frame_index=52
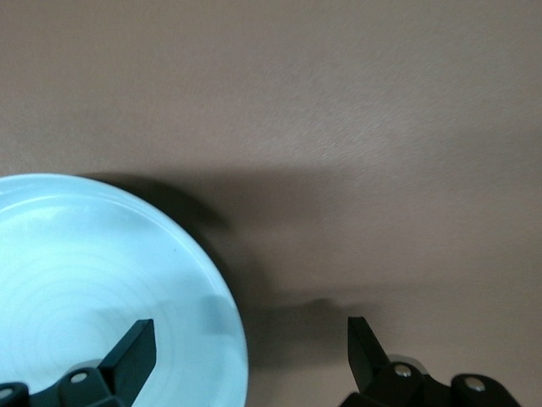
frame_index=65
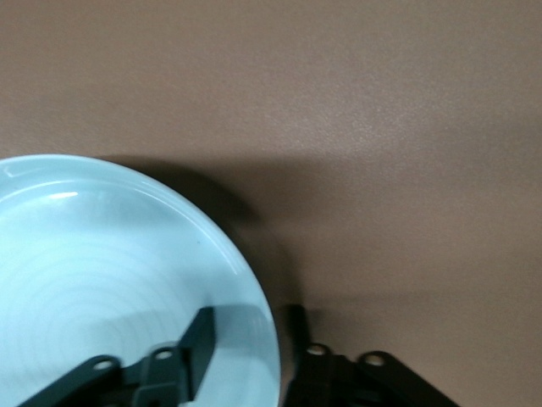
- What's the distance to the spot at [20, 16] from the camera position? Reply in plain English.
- The spot at [20, 16] sits about 13.7 centimetres away.
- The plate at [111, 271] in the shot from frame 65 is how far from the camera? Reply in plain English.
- Depth: 14.0 centimetres.
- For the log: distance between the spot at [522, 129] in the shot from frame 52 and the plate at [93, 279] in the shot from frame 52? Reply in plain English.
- roughly 22.6 centimetres
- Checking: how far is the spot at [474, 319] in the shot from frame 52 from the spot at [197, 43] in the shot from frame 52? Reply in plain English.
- My estimate is 19.5 centimetres.
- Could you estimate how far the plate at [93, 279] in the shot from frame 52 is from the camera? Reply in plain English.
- The depth is 16.6 centimetres.
